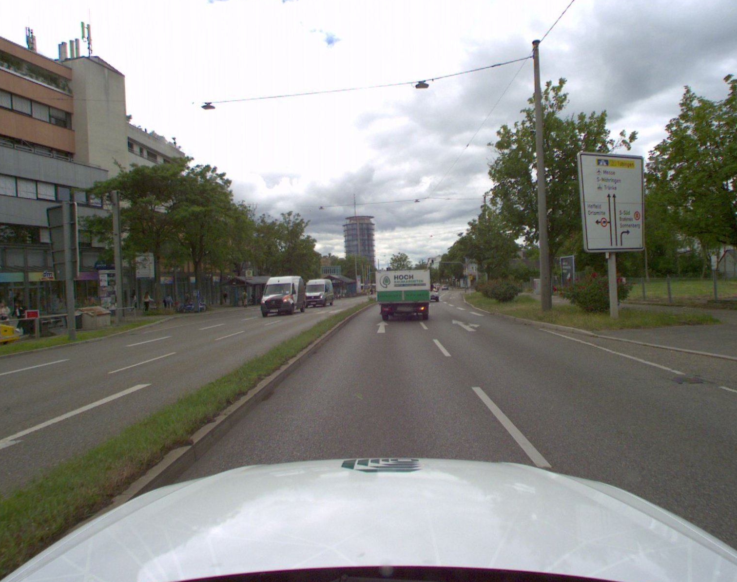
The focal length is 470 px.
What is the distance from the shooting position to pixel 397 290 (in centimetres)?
1867

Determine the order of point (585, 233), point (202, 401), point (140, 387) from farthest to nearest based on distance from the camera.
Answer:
point (585, 233), point (140, 387), point (202, 401)

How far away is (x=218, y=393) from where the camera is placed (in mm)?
5705

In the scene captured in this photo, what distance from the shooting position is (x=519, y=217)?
2046 cm

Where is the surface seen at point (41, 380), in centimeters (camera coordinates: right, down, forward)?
(-647, 174, 948)

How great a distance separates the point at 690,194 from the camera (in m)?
17.8

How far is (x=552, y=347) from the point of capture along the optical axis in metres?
10.9

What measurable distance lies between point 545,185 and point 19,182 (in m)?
40.7

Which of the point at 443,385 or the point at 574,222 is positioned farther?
the point at 574,222

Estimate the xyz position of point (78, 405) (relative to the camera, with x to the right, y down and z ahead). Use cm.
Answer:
(-409, 159, 675)

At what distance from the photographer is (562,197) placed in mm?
18711

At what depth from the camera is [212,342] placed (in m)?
14.7

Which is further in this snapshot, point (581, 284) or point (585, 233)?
point (581, 284)

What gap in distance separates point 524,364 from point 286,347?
190 inches

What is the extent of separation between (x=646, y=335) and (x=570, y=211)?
8.66m

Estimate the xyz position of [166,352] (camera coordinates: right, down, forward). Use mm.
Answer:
(-5405, 1631, 12797)

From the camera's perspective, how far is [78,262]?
18.8 meters

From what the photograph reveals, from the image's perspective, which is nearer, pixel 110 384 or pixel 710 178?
pixel 110 384

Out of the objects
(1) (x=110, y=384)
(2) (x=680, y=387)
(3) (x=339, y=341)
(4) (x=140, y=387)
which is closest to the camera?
(2) (x=680, y=387)

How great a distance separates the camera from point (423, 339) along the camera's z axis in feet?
42.6

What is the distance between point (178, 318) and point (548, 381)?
97.4ft

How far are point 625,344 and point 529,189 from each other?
1193cm

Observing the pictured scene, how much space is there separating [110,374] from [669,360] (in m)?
10.7
